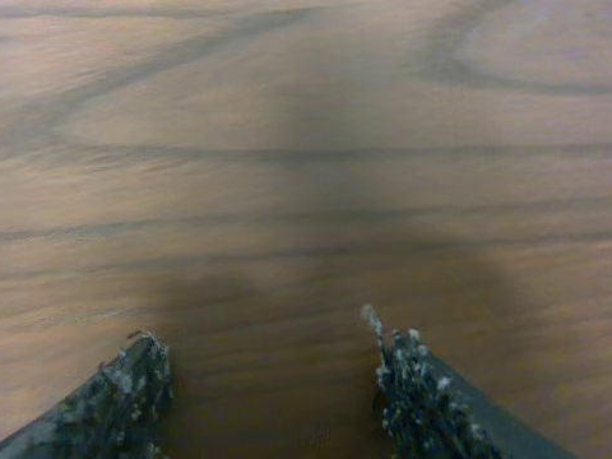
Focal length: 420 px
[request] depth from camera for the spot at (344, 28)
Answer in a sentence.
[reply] That's 5.7 in.
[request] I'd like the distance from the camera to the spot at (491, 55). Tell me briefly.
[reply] Depth: 5.7 in.
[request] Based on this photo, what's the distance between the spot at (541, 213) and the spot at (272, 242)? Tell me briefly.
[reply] Somewhere around 3.0 in.
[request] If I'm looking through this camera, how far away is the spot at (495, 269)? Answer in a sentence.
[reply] The depth is 4.5 in.
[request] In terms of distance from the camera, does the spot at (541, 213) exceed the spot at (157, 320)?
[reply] yes
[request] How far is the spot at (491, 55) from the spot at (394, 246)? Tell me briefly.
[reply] About 3.2 in apart.
